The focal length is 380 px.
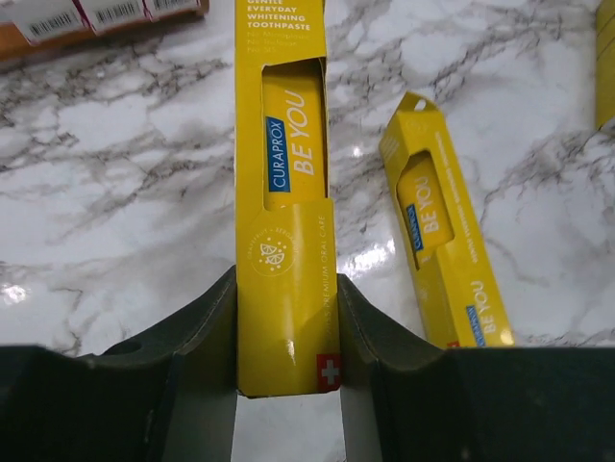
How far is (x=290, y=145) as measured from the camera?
143 millimetres

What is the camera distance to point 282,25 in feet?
0.487

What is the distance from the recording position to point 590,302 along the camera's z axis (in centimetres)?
25.7

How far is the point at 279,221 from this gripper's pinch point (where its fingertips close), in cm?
3.4

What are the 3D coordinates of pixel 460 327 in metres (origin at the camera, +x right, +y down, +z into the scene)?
(0.081, 0.049, 0.201)

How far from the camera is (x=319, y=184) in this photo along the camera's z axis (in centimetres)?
14.2

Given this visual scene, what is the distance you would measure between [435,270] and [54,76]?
288 mm

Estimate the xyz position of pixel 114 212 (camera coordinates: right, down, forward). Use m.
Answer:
(-0.122, -0.015, 0.233)

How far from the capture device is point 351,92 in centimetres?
29.4

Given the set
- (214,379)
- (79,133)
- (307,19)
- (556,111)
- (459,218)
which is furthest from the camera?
(556,111)

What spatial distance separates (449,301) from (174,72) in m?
0.247

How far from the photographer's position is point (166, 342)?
8.2 cm

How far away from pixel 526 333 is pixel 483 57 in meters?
0.238

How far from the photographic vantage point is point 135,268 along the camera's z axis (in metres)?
0.223

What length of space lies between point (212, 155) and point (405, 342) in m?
0.212

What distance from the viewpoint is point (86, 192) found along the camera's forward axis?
0.772 ft

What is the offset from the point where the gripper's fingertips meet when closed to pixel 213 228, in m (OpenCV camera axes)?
(-0.055, -0.023, 0.089)

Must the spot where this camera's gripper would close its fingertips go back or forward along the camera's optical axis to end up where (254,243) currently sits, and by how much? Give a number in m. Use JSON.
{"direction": "back", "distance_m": 0.026}

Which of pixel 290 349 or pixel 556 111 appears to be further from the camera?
pixel 556 111

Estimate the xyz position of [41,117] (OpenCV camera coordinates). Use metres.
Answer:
(-0.180, -0.079, 0.249)

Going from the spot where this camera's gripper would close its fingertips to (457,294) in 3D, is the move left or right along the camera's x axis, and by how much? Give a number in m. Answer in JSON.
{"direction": "right", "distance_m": 0.088}

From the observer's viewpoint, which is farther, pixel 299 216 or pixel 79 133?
pixel 79 133

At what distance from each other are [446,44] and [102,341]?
0.348m

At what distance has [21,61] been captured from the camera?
0.262 metres

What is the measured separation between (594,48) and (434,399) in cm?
45.3

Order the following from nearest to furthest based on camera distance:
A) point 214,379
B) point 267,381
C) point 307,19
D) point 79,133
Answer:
point 214,379 < point 267,381 < point 307,19 < point 79,133

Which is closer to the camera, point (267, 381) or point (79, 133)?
point (267, 381)
